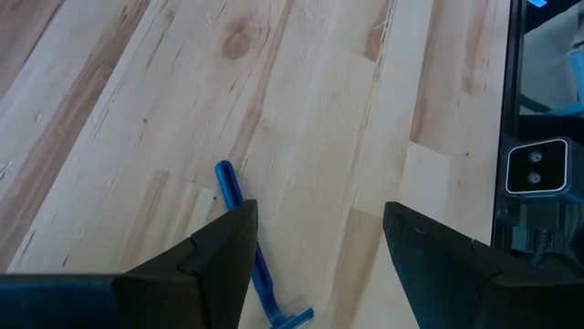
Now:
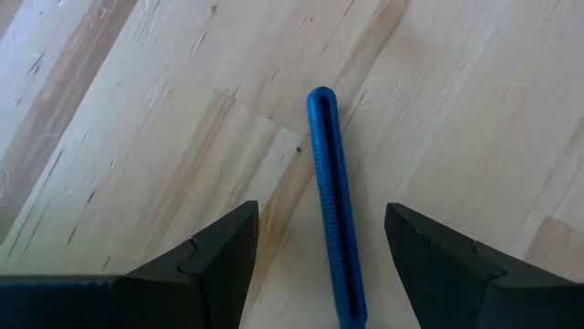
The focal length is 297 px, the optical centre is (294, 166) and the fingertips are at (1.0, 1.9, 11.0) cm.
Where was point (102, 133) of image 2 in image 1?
[68, 214]
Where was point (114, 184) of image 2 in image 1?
[84, 246]
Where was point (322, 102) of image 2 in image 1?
[224, 168]
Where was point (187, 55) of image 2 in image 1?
[130, 150]
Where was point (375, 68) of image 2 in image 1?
[250, 144]
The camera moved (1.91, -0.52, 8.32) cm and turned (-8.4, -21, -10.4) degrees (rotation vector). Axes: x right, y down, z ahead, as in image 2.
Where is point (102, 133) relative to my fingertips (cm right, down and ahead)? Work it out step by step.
Same point in image 1: (68, 214)
Lens distortion: small
With the camera's turn undone = (68, 214) rotated by (8.4, 21, 10.4) degrees = (207, 140)
Disparity in x = 207 - 102 = 105 px
Pixels from centre = 207 - 294 = -87 px
Depth = (focal length · move right - pixels from centre · move ahead) / disparity = (297 · 1.91 - (-87) · 8.32) / 105 = (567.27 - (-723.84)) / 105 = 1291.11 / 105 = 12.3 cm
Right of the camera = (x - centre x) · depth / focal length = (102 - 294) · 12.3 / 297 = -8.0 cm
Down from the camera = (y - centre y) · depth / focal length = (133 - 166) · 12.3 / 297 = -1.4 cm
Offset = (right, down, depth) - fingertips = (-8.0, -1.4, 12.3) - (1.0, 1.9, 11.0) = (-9.0, -3.3, 1.3) cm
Between the fingers? no
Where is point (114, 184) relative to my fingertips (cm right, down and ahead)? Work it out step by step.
Same point in image 1: (84, 246)
Lens distortion: small
With the camera's turn undone = (84, 246) rotated by (8.4, 21, 10.4) degrees = (215, 168)
Disparity in x = 215 - 114 = 101 px
Pixels from centre = 215 - 294 = -79 px
Depth = (focal length · move right - pixels from centre · move ahead) / disparity = (297 · 1.91 - (-79) · 8.32) / 101 = (567.27 - (-657.28)) / 101 = 1224.55 / 101 = 12.1 cm
Right of the camera = (x - centre x) · depth / focal length = (114 - 294) · 12.1 / 297 = -7.3 cm
Down from the camera = (y - centre y) · depth / focal length = (184 - 166) · 12.1 / 297 = 0.7 cm
Offset = (right, down, depth) - fingertips = (-7.3, 0.7, 12.1) - (1.0, 1.9, 11.0) = (-8.3, -1.2, 1.1) cm
Between the fingers? no
